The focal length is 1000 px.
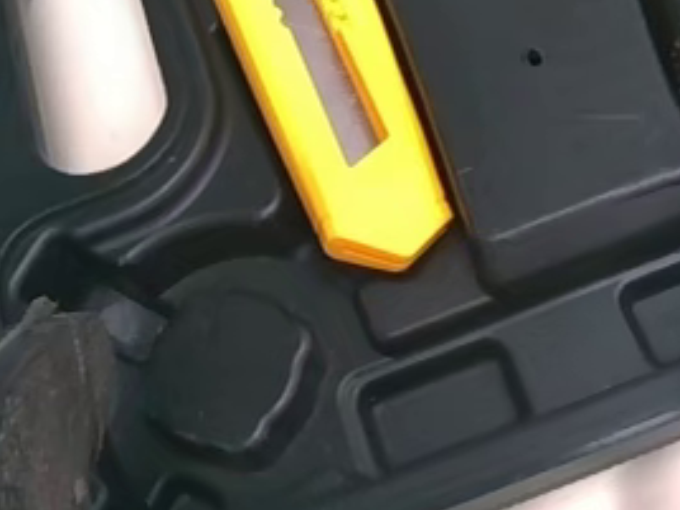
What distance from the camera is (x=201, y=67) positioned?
0.184 m

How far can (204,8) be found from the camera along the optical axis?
0.638ft

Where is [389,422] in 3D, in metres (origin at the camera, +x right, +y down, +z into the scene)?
(0.008, 0.028, 0.168)

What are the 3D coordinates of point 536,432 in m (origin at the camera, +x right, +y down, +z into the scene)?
(0.029, 0.027, 0.149)

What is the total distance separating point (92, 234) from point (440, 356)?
63mm

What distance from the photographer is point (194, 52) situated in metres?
0.186

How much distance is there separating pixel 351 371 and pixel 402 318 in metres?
0.012

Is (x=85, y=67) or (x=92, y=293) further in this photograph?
(x=85, y=67)

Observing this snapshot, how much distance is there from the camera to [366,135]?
0.183 m

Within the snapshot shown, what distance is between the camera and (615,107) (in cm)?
16.5

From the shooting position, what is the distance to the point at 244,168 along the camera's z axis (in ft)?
0.585

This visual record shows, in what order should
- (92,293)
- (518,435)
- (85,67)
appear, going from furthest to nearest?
(85,67) > (92,293) > (518,435)

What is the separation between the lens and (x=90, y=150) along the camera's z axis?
0.206 m

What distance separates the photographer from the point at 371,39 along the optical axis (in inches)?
7.37

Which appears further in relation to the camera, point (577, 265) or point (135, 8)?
point (135, 8)

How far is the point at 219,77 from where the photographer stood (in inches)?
7.33

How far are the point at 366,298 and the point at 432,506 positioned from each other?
0.128ft

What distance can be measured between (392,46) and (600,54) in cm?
4.1

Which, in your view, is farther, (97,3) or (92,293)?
(97,3)

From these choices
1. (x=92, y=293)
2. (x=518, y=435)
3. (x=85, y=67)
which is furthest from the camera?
(x=85, y=67)

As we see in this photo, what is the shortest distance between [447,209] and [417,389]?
0.031 meters

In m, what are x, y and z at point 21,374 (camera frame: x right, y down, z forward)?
(-0.025, 0.009, 0.081)
